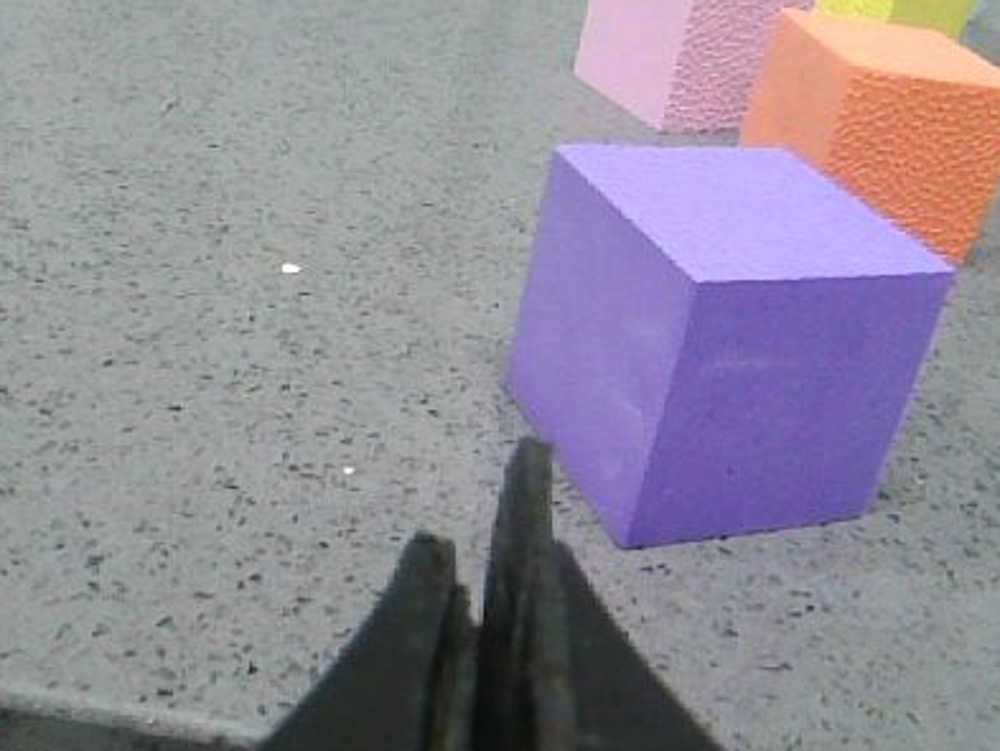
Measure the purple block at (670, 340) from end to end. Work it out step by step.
True size ≈ 8.2 cm
Edge pixels: (520, 309), (908, 390)
Size in pixels = √((908 - 520)² + (390 - 309)²) = 396 px
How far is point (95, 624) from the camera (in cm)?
20.0
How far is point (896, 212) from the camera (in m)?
0.386
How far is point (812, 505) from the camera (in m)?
0.256
